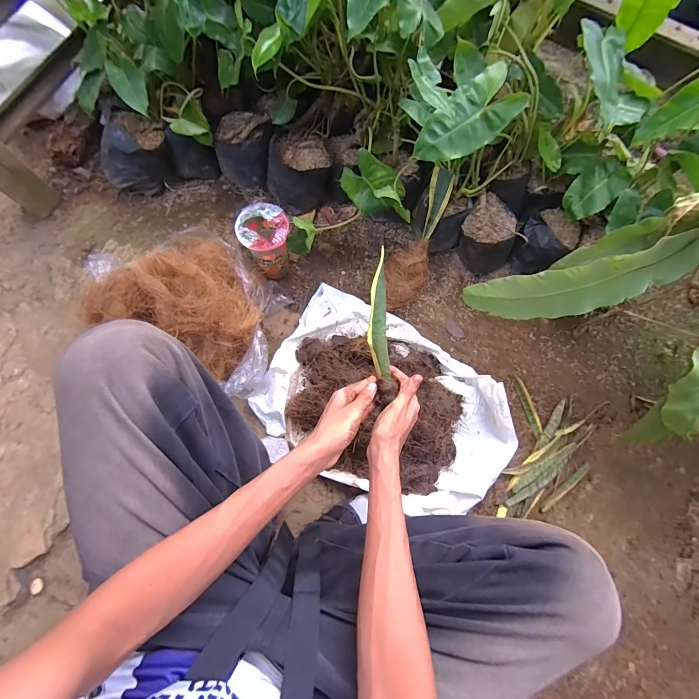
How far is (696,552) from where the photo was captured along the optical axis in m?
0.670

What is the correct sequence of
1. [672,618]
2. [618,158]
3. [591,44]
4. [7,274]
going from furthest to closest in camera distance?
1. [7,274]
2. [672,618]
3. [618,158]
4. [591,44]

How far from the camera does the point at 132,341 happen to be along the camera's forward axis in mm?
310

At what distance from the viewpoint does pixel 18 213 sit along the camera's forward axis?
0.755 metres

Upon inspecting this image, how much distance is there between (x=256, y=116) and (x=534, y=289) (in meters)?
0.627

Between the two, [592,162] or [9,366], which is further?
[9,366]

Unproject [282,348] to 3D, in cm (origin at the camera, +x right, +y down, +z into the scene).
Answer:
(-13.3, -0.1, 67.8)

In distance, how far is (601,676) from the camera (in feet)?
2.025

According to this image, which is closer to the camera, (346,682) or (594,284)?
(346,682)

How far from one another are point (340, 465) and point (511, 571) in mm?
351

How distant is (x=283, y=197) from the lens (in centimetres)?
74.5

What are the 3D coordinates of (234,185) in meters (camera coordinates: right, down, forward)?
(-0.267, -0.379, 0.794)

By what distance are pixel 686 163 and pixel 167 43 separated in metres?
0.852

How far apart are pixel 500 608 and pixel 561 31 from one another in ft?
2.943

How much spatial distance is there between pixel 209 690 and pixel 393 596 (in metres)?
0.176

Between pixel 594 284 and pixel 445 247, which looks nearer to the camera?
pixel 594 284

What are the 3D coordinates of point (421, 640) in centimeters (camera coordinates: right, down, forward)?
(7.0, 28.1, 33.2)

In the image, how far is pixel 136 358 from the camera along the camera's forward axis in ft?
1.007

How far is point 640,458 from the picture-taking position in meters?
0.695

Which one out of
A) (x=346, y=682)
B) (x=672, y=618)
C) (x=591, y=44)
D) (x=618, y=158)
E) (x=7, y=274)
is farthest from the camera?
(x=7, y=274)

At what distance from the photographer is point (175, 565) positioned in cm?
31.0

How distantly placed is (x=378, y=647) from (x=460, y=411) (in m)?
0.437

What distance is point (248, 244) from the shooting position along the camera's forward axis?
59.0 cm
